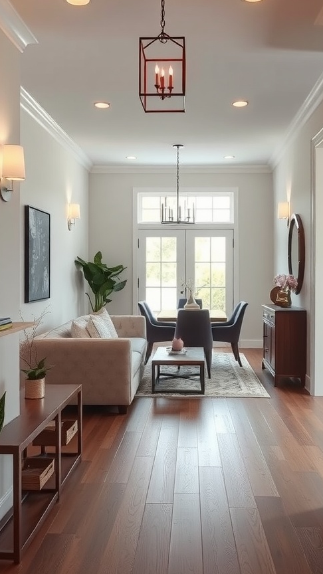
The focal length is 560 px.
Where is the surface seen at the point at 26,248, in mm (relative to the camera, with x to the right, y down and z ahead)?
(-1298, -369, 5368)

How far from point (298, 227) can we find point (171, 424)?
9.12 ft

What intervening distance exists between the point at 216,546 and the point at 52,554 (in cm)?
76

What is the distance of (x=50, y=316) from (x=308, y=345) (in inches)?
114

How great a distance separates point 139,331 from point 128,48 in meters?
3.83

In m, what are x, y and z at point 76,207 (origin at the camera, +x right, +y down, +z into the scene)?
(-1.12, -1.05, 7.38)

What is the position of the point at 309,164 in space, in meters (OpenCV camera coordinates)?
(1.53, -1.27, 5.81)

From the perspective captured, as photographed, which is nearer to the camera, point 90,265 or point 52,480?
point 52,480

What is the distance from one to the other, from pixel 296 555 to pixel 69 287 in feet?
18.1

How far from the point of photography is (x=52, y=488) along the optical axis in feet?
10.7

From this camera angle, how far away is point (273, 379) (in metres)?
6.42

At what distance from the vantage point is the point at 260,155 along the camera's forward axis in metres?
8.30

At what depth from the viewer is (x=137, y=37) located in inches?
155

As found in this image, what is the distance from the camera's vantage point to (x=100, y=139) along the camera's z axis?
7.17 meters

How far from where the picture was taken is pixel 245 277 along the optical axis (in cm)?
910

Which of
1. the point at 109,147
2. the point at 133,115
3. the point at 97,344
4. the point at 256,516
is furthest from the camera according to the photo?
the point at 109,147

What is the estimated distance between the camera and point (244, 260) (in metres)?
9.09

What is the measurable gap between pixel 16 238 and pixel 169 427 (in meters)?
2.11

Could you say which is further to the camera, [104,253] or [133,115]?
[104,253]

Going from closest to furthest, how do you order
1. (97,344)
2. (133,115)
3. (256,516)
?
1. (256,516)
2. (97,344)
3. (133,115)

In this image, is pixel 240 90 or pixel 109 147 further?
pixel 109 147

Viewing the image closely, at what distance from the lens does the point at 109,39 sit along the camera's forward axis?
3956 millimetres

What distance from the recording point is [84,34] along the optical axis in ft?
12.6
